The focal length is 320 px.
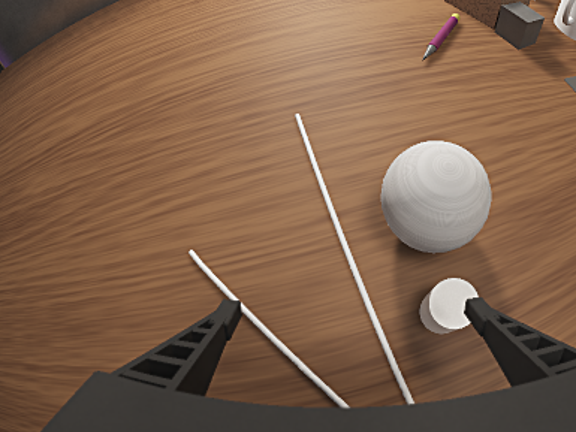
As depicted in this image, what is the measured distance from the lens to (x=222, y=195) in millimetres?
262

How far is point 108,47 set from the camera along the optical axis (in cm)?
44.6

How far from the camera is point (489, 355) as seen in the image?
168 millimetres

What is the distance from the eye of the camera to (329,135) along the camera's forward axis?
268 mm

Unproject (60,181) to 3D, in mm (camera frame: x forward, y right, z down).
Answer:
(316, -269, -32)

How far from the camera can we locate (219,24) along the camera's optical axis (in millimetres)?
394

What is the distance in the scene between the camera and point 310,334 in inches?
7.93

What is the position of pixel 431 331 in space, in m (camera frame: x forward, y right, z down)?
(0.184, 0.089, 0.076)

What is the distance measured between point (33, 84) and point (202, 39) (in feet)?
1.329

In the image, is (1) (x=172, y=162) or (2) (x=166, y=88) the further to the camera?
(2) (x=166, y=88)

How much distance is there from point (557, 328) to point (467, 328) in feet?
0.235

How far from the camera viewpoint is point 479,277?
0.192 meters

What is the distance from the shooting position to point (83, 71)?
42.8 centimetres

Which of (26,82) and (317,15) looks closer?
(317,15)

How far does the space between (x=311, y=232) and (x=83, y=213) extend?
23.4 centimetres

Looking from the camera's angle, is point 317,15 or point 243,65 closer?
point 243,65

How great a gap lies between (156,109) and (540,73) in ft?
1.441
